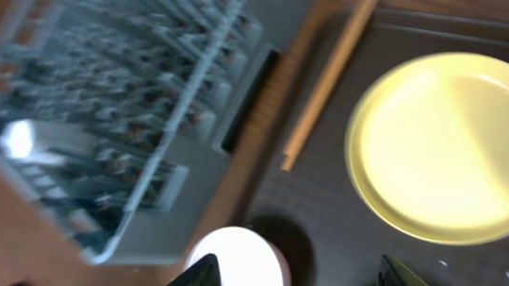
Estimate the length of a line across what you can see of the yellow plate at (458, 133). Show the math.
Physical span ≈ 18.4 cm
Edges: (458, 53), (458, 243)
Apparent span = 243 − 53 = 190 px
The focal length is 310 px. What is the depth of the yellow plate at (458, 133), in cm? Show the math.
Depth = focal length × physical span ÷ apparent span = 310 × 18.4 ÷ 190 = 30.0 cm
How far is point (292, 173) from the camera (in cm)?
36.4
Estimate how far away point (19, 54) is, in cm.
56.3
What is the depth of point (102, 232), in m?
0.376
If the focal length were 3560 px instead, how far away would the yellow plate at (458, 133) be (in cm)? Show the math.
Depth = focal length × physical span ÷ apparent span = 3560 × 18.4 ÷ 190 = 344.8 cm
